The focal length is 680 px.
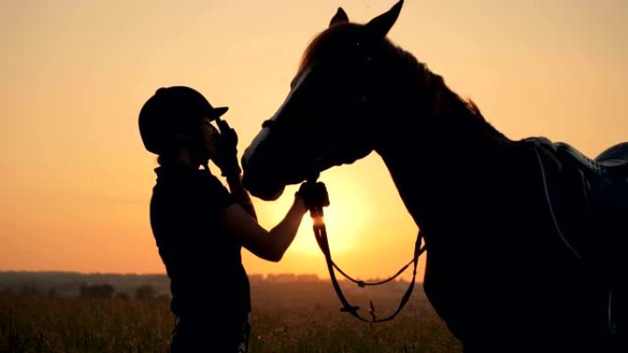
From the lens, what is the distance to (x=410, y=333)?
358 inches

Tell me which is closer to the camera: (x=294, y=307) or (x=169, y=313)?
(x=169, y=313)

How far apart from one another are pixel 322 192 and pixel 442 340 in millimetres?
5367

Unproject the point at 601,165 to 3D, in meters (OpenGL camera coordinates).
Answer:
(1.60, 0.06, -3.77)

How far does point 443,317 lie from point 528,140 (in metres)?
1.04

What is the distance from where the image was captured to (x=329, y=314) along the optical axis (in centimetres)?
1257

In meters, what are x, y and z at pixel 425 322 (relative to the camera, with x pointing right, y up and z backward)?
(1.93, -2.52, -11.72)

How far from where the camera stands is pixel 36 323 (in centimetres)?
953

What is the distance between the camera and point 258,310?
16047 millimetres

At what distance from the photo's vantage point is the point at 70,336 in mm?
8484

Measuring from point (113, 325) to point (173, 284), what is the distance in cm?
611

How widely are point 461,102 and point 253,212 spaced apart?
1.38 meters

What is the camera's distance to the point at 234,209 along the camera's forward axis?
11.7 ft

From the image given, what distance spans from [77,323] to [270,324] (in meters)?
2.86

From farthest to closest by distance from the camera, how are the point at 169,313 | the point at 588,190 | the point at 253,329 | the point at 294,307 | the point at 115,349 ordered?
the point at 294,307
the point at 169,313
the point at 253,329
the point at 115,349
the point at 588,190

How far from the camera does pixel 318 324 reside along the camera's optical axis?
9.94 metres

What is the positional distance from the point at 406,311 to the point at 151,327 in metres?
8.06

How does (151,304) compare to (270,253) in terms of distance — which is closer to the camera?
(270,253)

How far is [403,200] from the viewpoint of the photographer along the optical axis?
143 inches

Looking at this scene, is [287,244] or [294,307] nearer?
[287,244]

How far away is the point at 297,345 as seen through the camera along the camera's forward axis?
804 cm

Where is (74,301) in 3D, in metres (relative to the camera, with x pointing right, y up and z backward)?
(-5.18, -2.71, -14.69)

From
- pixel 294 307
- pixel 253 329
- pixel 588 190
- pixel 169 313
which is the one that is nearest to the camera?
pixel 588 190
